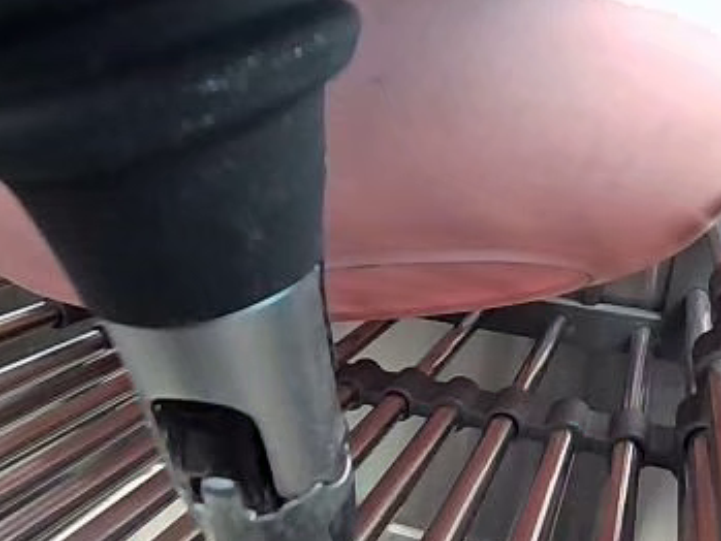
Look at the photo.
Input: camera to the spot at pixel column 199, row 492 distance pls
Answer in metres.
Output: 0.071 m
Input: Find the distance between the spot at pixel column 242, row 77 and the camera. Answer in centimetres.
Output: 5.0 cm
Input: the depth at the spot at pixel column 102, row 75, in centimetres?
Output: 4.7 cm
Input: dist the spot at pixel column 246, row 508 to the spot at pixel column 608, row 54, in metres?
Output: 0.074 m
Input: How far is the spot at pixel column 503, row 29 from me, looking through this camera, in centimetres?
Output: 8.2 cm
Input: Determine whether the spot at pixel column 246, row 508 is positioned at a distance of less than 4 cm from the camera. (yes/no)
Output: no
